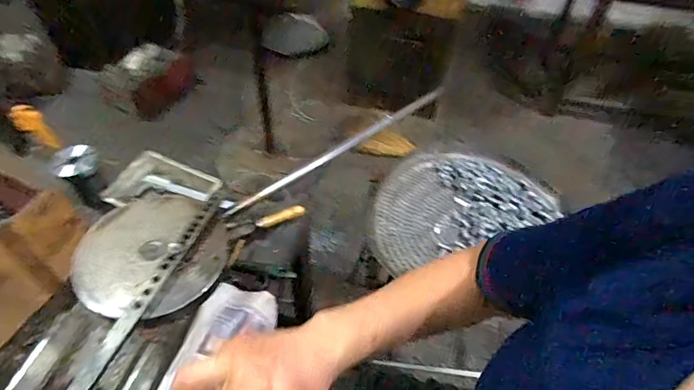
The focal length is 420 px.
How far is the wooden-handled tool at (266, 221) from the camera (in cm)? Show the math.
Opposite edges: (233, 231), (305, 210)
Actual size across the line of sight ≈ 13.2 cm
Size in the image = √((305 - 233)² + (231 - 210)²) = 75 px
Depth = focal length · actual size / size in the image = 420 · 13.2 / 75 = 73.9 cm
